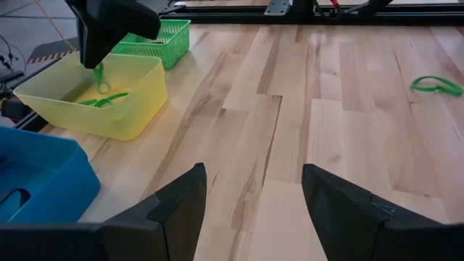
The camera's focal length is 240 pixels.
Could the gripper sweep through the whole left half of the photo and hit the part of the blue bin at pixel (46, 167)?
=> Yes.
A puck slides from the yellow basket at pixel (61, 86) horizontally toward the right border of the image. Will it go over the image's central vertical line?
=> Yes.
